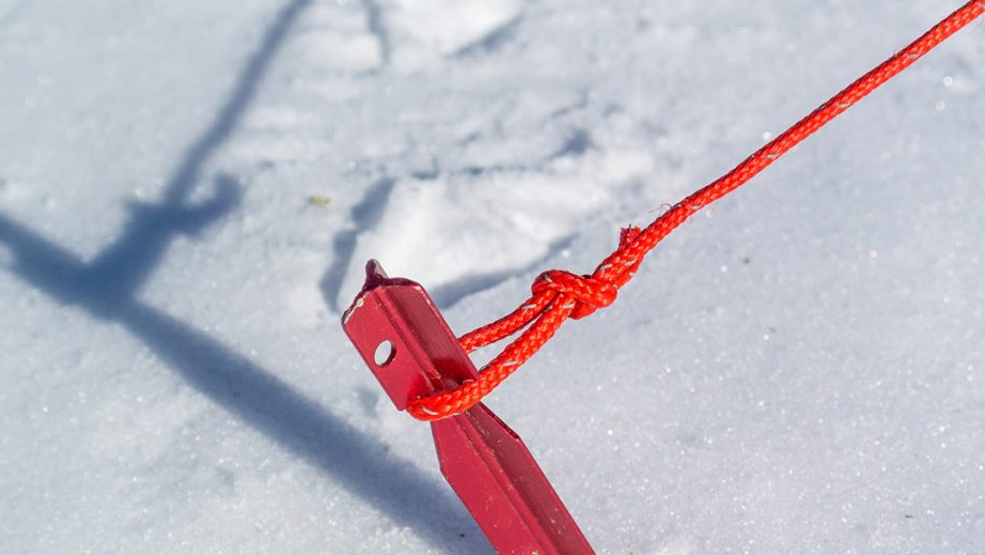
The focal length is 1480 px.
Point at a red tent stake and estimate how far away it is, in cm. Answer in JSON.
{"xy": [478, 448], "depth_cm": 22.1}
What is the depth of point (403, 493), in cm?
25.9
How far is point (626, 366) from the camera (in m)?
0.276
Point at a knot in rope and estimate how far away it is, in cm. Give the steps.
Pixel: (577, 290)
Opposite edges: (533, 280), (615, 299)
Span in pixels = √((615 - 533)² + (299 - 280)²) = 84 px
Physical span ≈ 1.3 cm
Depth = focal length · physical span / span in pixels = 1480 · 1.3 / 84 = 22.9 cm
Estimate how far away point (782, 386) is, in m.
0.269
